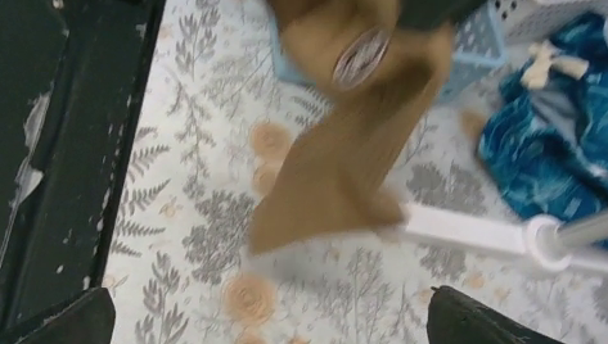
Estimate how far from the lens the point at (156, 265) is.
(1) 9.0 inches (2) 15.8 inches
(2) 15.8 inches
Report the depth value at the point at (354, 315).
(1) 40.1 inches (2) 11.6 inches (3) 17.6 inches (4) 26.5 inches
(3) 17.6 inches
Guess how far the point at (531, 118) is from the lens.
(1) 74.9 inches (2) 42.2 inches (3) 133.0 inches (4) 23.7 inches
(4) 23.7 inches
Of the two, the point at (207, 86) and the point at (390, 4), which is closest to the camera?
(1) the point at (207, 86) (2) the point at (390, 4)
(2) the point at (390, 4)
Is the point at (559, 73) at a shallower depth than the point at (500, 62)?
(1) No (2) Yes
(1) No
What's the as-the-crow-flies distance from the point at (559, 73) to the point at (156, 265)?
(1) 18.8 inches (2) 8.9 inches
(1) 18.8 inches
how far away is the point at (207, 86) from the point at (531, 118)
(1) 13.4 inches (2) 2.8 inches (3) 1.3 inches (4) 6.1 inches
(1) 13.4 inches
